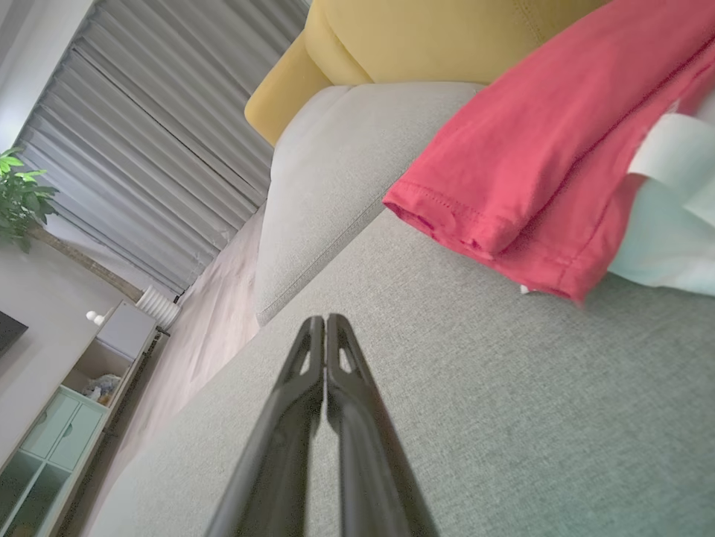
[request] How far away from the viewer does the point at x=424, y=247 sit, in centimeters?
[reply] ~29 cm
[request] distance camera the point at x=281, y=46
Answer in centimeters.
[reply] ~327 cm
[request] From this vantage point, how far off is the point at x=286, y=302, in centimeters?
[reply] ~62 cm
[request] Can you see whether the point at x=280, y=20 or the point at x=18, y=188 is farther from the camera?
[reply] The point at x=280, y=20
[request] Check which of the point at x=707, y=149 and the point at x=296, y=24 is farther from the camera.
[reply] The point at x=296, y=24
[request] Between the point at x=296, y=24 and the point at x=18, y=188, how far is it, in centimeters?
[reply] ~263 cm
